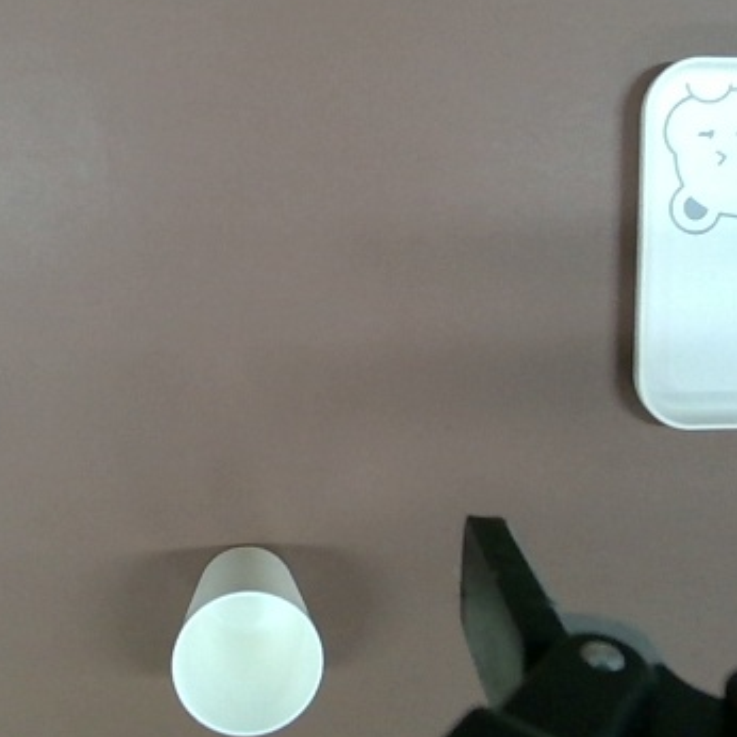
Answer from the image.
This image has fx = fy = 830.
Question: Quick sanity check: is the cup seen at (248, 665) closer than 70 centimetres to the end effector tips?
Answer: Yes.

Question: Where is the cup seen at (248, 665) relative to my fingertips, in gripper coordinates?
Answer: Left by 0.2 centimetres, down by 17.9 centimetres and forward by 25.0 centimetres.

